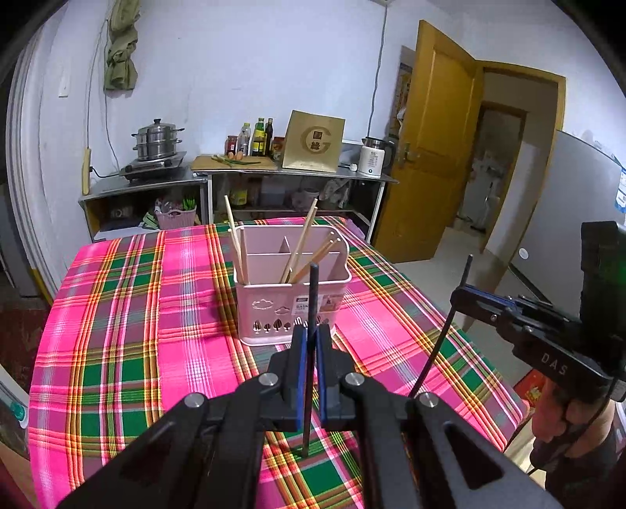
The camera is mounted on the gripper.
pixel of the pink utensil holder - (291, 301)
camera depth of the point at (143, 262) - 428 mm
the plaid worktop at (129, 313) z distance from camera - 316 mm
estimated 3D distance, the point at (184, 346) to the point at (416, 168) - 1672 mm
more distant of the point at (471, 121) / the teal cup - no teal cup in this image
